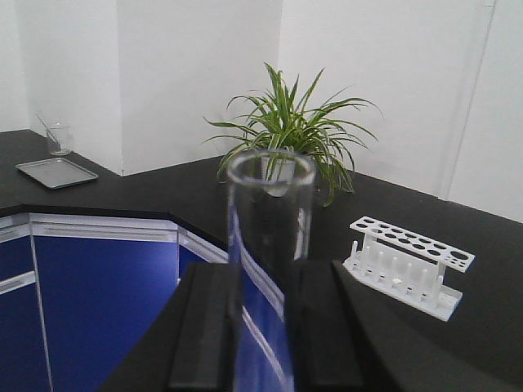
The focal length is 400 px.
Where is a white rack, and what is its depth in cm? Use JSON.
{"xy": [409, 278], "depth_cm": 78.7}
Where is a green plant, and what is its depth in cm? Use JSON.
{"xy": [280, 122], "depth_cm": 118.4}
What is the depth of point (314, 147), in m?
1.145
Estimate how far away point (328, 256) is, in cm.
88.4
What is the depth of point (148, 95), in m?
1.222
